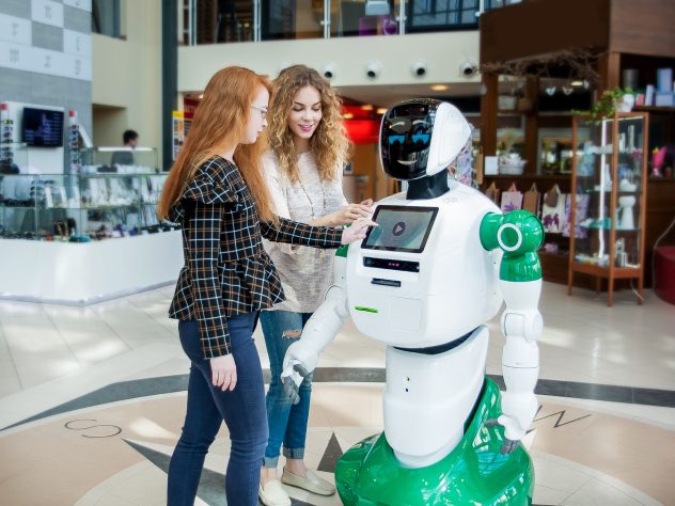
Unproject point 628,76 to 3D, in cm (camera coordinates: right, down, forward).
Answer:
(270, -164, 736)

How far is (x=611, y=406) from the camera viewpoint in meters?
3.75

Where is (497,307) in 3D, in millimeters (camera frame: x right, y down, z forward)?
(452, 156, 2240)

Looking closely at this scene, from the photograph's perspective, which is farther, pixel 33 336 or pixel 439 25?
pixel 439 25

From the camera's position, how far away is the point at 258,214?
2.11 meters

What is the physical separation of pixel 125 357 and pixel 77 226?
2.01m

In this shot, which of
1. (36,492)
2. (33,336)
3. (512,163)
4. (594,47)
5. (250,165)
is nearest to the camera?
(250,165)

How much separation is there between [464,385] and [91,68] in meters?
8.83

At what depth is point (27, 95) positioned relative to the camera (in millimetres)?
8718

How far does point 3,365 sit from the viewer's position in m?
4.43

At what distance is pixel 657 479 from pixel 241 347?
180 centimetres

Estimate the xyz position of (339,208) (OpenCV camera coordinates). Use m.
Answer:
(0.01, -0.14, 2.53)

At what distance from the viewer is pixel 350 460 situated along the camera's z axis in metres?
2.44

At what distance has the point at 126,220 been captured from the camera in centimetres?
680

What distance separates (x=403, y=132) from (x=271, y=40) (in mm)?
9903

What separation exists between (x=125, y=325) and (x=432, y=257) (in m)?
3.93

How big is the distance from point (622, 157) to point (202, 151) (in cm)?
540

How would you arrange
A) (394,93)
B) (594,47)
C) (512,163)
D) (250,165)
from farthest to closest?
(394,93), (512,163), (594,47), (250,165)

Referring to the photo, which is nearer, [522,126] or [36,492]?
[36,492]

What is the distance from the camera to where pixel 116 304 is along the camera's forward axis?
6253mm

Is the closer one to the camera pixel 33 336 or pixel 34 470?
pixel 34 470

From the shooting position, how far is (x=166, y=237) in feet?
23.7

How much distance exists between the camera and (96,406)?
12.0 feet
